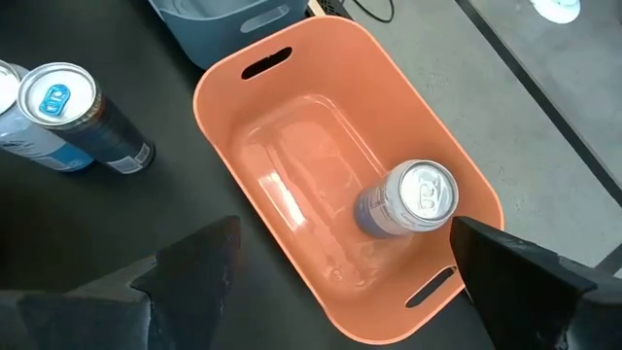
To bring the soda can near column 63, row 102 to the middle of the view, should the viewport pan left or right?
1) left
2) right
1

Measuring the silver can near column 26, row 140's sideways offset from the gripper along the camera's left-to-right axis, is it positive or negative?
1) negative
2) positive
1

